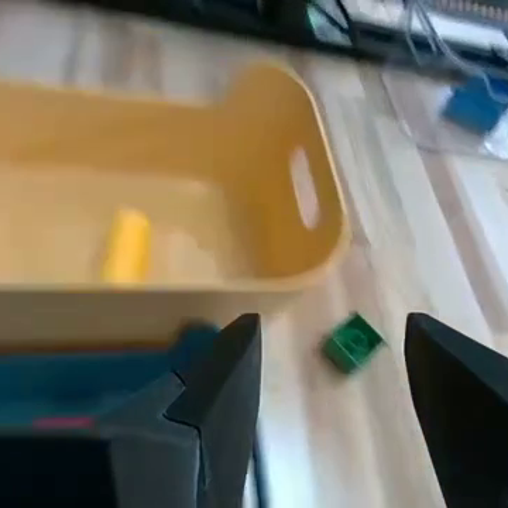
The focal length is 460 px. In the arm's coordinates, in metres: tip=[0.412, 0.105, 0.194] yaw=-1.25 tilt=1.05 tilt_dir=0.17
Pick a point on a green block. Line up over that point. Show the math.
Green block: at (353, 343)
Spot straight below the gripper: (220, 493)
Offset right in the picture ≈ 0.084 m
Offset up in the picture ≈ 0.098 m
Picture right, in the arm's axes = (cos(yaw), sin(yaw)) = (cos(-1.25), sin(-1.25)) = (0.315, -0.949)
Picture up, in the arm's axes = (-sin(yaw), cos(yaw)) = (0.949, 0.315)
Move = offset right × picture right + offset up × picture up = 0.084 × (0.315, -0.949) + 0.098 × (0.949, 0.315) = (0.119, -0.049) m
New position = tip + move = (0.412, 0.105) + (0.119, -0.049) = (0.531, 0.056) m
Length of the move = √(0.119² + (-0.049)²) = 0.129 m
Lined up to begin with (within 0.02 m)? 0.129 ≥ 0.02, so no
